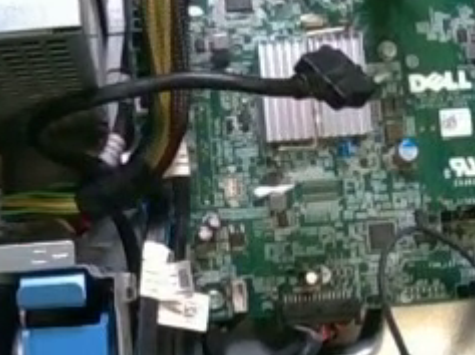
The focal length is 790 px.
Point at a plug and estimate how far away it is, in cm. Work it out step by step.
Location: (333, 79)
Edges: (307, 54), (359, 106)
Size in pixels = sqrt((359 - 307)^2 + (106 - 54)^2) = 74 px
True size: about 2.5 cm
Distance = focal length * true size / size in pixels = 790 * 2.5 / 74 = 26.7 cm
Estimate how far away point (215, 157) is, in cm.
33.4
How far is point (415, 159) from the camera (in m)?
0.326
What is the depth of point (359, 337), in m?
0.345
